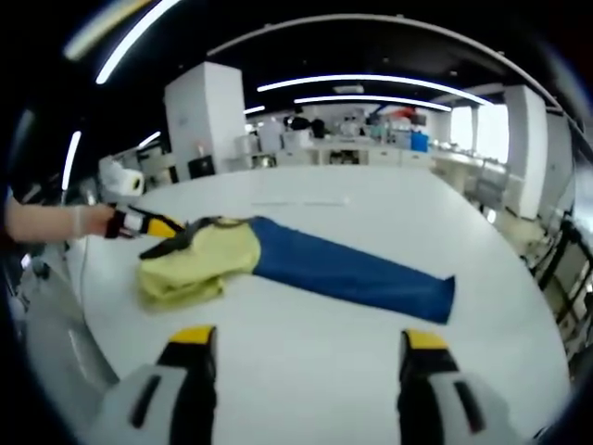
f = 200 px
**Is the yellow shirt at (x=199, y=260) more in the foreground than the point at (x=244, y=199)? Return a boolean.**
true

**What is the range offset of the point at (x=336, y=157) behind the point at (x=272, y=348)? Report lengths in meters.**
approx. 4.47m

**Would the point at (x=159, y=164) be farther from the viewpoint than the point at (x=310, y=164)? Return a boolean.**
true

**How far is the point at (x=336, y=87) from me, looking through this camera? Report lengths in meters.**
approx. 4.85m

